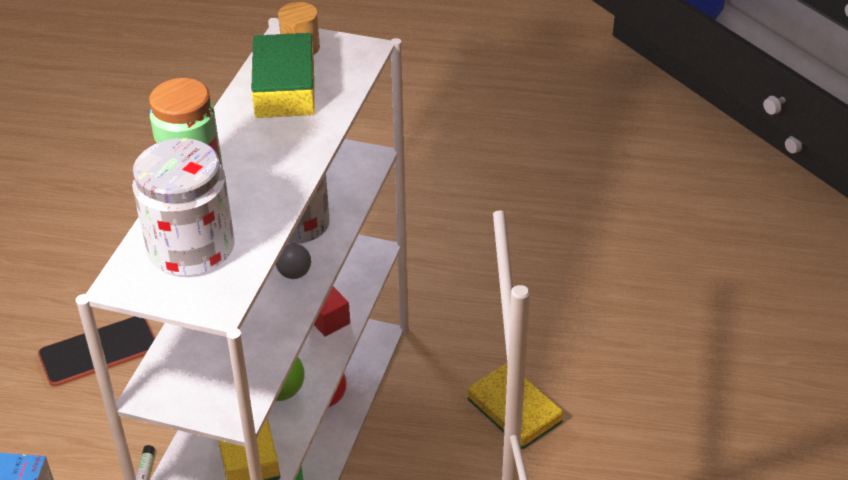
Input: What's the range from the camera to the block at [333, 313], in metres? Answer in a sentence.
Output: It's about 1.6 meters away.
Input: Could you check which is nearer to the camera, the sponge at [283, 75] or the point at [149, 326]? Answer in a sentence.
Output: The sponge at [283, 75] is closer.
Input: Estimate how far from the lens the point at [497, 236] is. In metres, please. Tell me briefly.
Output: 1.5 meters from the camera.
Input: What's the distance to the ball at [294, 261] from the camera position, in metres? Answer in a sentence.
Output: I'd estimate 1.5 meters.
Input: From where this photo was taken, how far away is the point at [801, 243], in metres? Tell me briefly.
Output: Roughly 2.0 meters.
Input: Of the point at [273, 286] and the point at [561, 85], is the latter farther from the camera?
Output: yep
